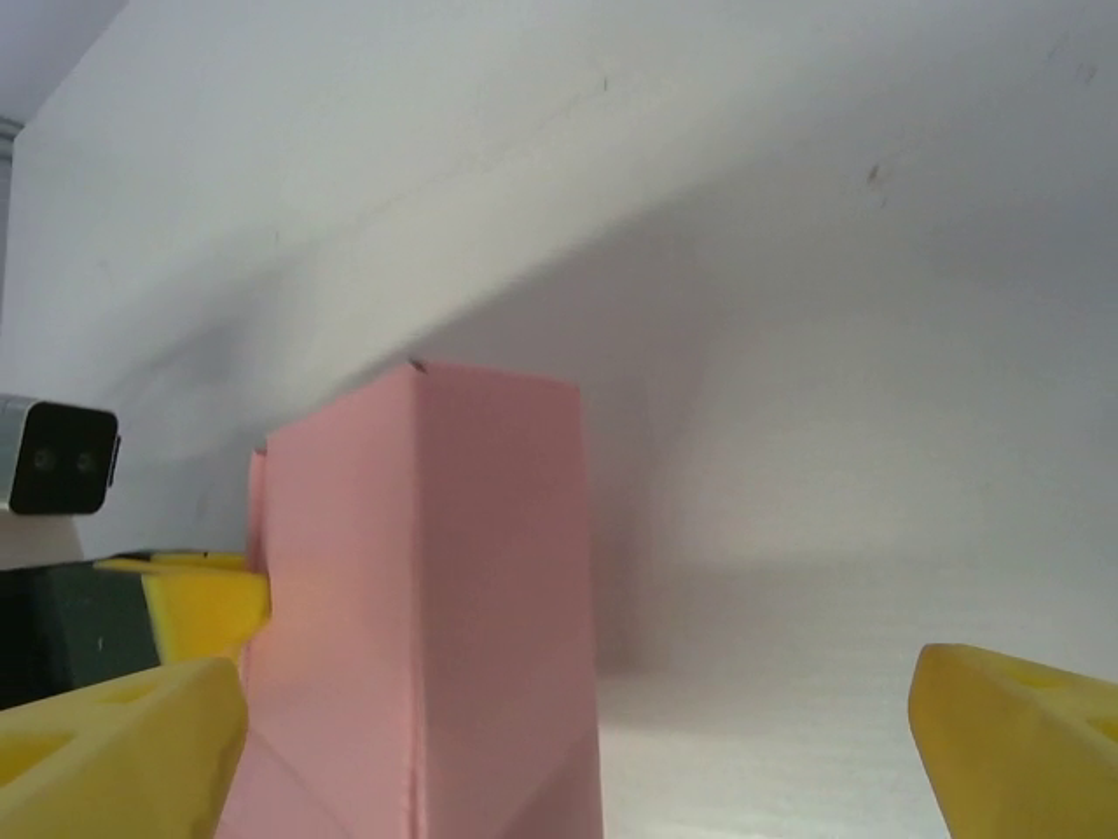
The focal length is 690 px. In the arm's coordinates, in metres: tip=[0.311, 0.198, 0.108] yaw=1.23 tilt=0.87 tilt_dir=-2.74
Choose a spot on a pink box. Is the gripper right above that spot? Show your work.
Pink box: at (421, 663)
Going straight down, the gripper lands at: (808, 606)
Offset right in the image ≈ -0.033 m
Offset up in the image ≈ -0.002 m
Image right, in the arm's axes = (cos(yaw), sin(yaw)) = (cos(1.23), sin(1.23)) = (0.334, 0.942)
Image up, in the arm's axes = (-sin(yaw), cos(yaw)) = (-0.942, 0.334)
Move = offset right · image right + offset up · image up = -0.033 · (0.334, 0.942) + (-0.002) · (-0.942, 0.334) = (-0.009, -0.032) m
Goal = tip + move = (0.311, 0.198) + (-0.009, -0.032) = (0.302, 0.166) m
Distance to move = √((-0.009)² + (-0.032)²) = 0.033 m
Lined up (within 0.02 m)? 0.033 ≥ 0.02, so no
